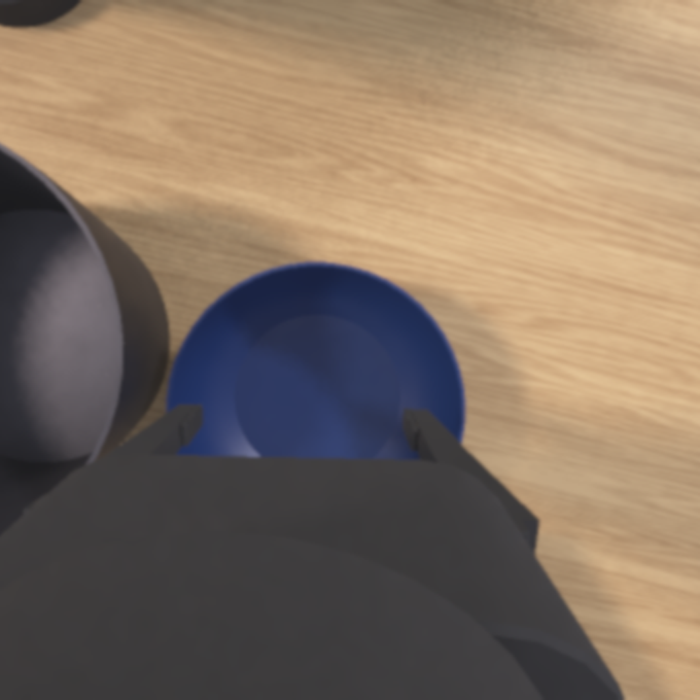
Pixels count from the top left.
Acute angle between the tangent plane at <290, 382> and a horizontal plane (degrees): 0
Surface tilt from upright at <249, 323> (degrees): 45
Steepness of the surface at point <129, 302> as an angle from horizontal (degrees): 84
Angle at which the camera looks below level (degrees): 85
